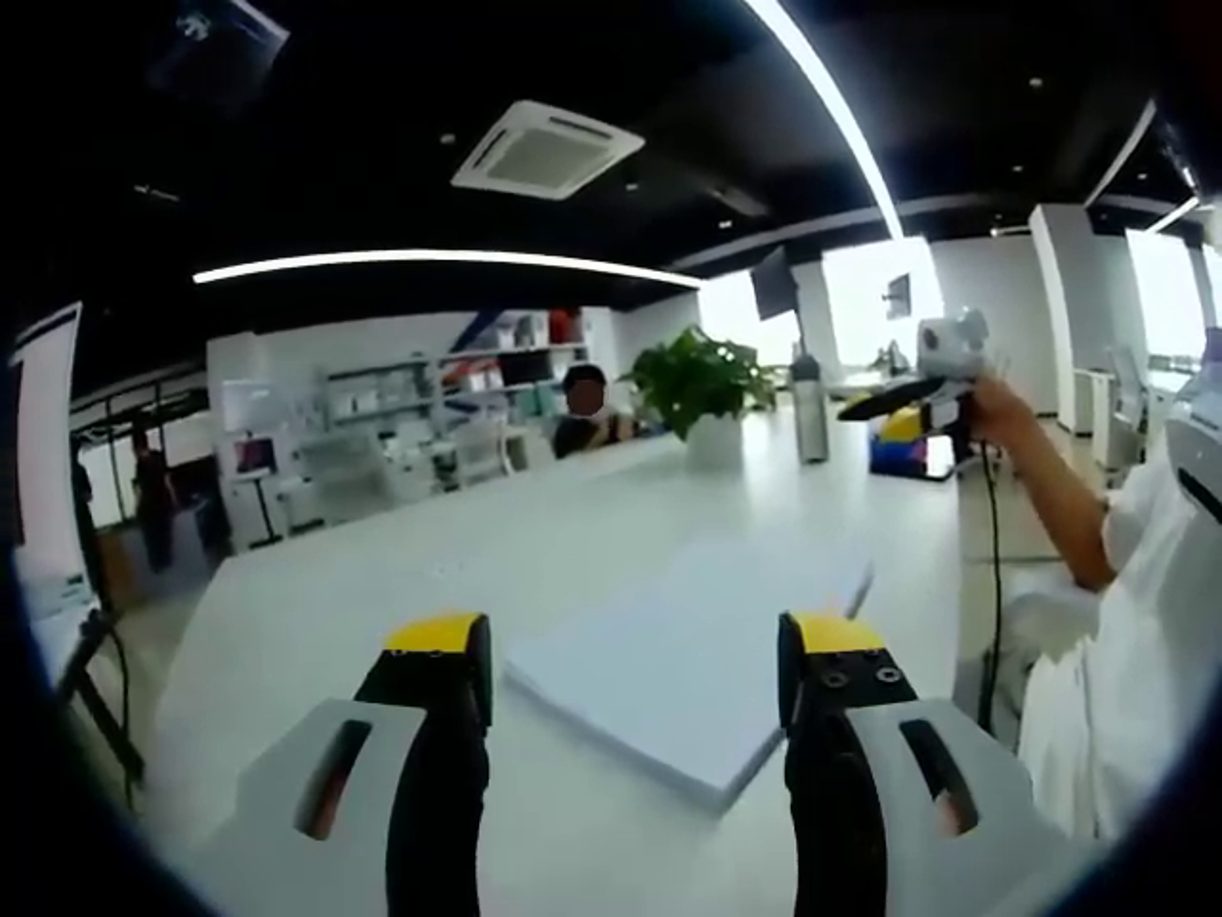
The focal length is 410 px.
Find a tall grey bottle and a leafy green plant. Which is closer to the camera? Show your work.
Tall grey bottle: pixel (804, 373), depth ≈ 80.7 cm
Leafy green plant: pixel (690, 377), depth ≈ 89.1 cm
Comparison: 80.7 < 89.1
Answer: tall grey bottle
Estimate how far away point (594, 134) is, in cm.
190.3
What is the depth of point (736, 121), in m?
2.30
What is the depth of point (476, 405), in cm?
522.7
